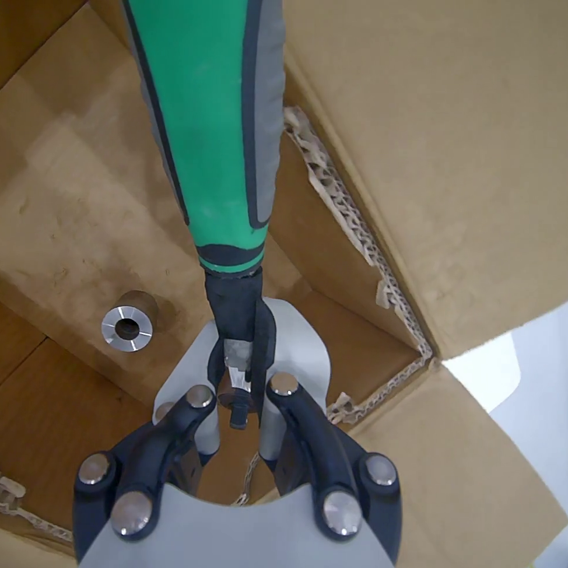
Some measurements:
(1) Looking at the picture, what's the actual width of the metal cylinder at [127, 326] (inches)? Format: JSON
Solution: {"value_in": 2}
